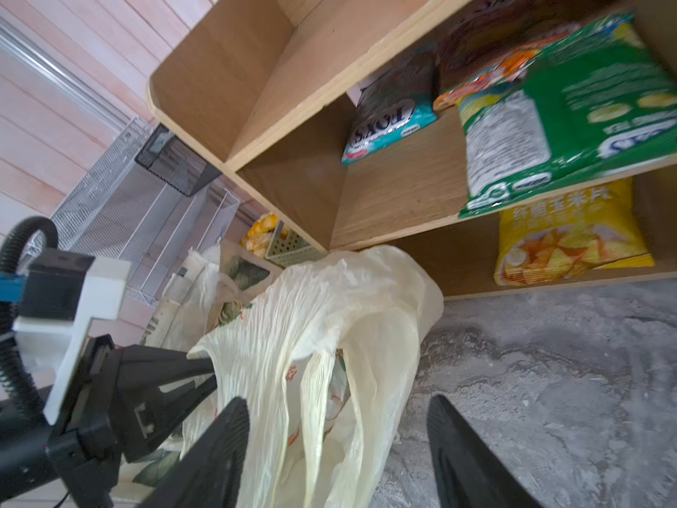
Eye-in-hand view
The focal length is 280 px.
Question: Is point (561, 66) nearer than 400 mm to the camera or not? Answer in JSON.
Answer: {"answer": true}

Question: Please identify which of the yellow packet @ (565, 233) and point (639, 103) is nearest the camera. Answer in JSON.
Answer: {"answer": "point (639, 103)"}

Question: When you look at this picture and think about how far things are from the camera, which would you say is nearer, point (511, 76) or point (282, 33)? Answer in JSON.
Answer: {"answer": "point (511, 76)"}

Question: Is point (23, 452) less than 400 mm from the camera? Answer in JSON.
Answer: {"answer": true}

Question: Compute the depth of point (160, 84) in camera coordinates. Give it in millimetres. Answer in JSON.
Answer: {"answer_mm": 230}

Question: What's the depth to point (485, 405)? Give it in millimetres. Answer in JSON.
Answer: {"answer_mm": 321}

